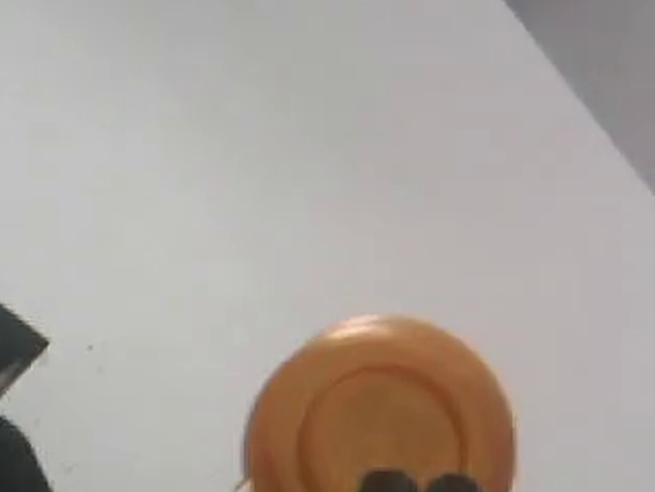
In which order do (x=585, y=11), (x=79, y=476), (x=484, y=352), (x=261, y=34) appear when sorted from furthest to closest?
(x=585, y=11), (x=261, y=34), (x=484, y=352), (x=79, y=476)

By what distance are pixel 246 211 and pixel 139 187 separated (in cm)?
4.8

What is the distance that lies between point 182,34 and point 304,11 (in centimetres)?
6.9

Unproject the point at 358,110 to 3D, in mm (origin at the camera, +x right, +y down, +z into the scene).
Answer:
(16, -68, 515)

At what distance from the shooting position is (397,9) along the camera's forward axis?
566 millimetres

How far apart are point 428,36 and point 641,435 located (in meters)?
0.247

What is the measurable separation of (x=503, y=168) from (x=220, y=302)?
16.7cm

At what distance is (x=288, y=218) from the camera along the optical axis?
18.39 inches

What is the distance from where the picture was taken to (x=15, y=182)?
1.477 feet

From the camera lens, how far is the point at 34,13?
508mm

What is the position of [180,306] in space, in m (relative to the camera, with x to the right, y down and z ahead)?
(-0.061, 0.025, 0.430)

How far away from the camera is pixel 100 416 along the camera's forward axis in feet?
1.298

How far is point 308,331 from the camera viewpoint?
43.4cm

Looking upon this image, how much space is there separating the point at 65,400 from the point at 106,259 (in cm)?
6.6

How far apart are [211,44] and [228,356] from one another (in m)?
0.178

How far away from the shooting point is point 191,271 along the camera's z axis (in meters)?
0.441

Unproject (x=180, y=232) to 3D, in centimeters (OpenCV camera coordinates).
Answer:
(-6.3, -0.6, 45.1)

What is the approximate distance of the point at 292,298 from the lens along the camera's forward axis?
0.443 meters

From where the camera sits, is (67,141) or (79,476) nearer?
(79,476)

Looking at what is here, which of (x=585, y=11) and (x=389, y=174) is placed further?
(x=585, y=11)

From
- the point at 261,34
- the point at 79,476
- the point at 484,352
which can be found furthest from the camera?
the point at 261,34

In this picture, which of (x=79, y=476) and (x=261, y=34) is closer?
(x=79, y=476)

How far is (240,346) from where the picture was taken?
0.424m
